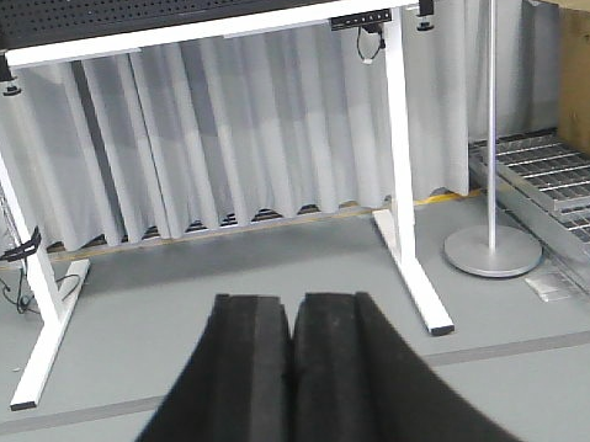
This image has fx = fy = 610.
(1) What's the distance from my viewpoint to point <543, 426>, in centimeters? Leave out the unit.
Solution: 127.8
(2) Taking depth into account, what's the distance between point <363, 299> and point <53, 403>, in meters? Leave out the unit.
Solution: 1.601
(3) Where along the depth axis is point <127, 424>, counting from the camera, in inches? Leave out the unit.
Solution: 56.4
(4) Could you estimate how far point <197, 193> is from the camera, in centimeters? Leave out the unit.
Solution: 215.2
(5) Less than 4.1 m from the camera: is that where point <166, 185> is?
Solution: Yes
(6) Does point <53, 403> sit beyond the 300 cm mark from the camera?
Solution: No
